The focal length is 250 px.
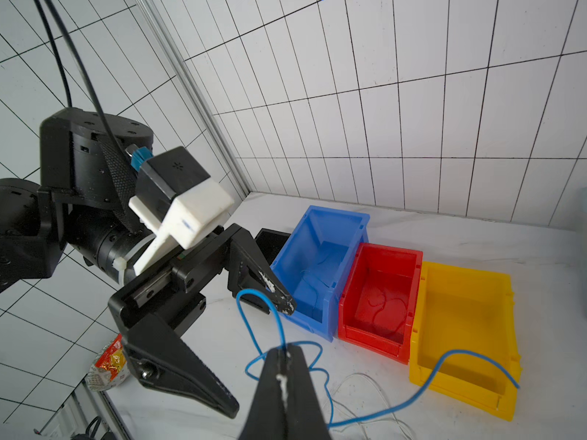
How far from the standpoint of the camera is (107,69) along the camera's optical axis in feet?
1.96

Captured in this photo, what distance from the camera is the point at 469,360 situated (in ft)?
1.32

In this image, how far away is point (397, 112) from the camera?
52.2cm

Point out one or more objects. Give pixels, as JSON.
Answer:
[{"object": "dangling blue cable", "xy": [433, 375]}]

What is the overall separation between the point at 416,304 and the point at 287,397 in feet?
1.34

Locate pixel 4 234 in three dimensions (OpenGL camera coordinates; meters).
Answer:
(-0.206, -0.010, -0.167)

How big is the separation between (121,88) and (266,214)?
1.705 feet

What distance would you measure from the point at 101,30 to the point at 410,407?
3.182 ft

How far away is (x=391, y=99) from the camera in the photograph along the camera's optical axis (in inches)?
20.14

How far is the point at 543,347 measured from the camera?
38.5cm

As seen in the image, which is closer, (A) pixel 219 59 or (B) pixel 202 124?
(A) pixel 219 59

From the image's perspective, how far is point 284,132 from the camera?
2.353 feet

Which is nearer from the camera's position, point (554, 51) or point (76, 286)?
point (554, 51)

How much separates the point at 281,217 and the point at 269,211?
67mm

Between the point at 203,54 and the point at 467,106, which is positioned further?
the point at 203,54

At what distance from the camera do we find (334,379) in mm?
447

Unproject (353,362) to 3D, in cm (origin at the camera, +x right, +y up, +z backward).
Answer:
(10.8, -24.3, -45.5)

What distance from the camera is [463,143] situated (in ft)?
1.63
